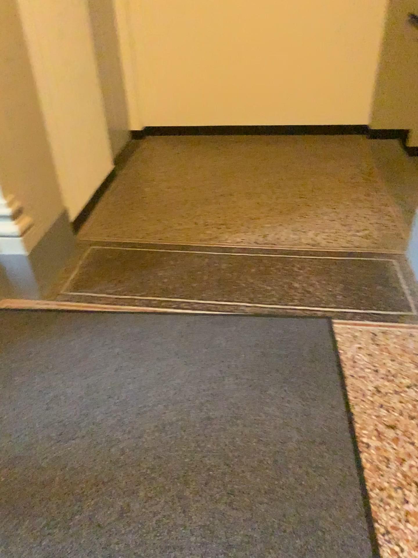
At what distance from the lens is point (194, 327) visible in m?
2.21

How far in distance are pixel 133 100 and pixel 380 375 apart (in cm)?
362

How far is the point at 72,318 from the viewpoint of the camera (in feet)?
7.60

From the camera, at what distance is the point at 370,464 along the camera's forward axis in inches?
62.4

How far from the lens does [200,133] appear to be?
4641mm

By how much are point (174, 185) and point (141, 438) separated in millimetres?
2346

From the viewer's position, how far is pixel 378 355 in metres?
2.01

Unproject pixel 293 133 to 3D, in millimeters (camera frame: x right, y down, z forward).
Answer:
(839, -1368, 4531)

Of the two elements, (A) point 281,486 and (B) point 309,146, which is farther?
(B) point 309,146

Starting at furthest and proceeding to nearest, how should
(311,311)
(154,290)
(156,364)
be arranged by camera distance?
(154,290) → (311,311) → (156,364)

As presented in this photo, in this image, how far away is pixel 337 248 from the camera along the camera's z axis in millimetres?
2781

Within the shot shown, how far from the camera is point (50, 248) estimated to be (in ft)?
8.47

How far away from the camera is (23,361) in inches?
81.0

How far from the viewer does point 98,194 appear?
3.57 metres

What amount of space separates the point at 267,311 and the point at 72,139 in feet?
5.87

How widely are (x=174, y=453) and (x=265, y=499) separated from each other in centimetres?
35

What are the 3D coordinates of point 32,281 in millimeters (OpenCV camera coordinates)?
(-910, 42, 2402)

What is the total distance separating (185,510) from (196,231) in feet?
6.08

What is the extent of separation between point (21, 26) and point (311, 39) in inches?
104

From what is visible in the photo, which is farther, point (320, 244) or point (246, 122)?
point (246, 122)

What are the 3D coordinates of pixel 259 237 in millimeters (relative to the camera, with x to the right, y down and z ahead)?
(321, -223, 2920)

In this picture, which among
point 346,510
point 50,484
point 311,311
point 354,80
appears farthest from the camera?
point 354,80

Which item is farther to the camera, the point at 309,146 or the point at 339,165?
the point at 309,146
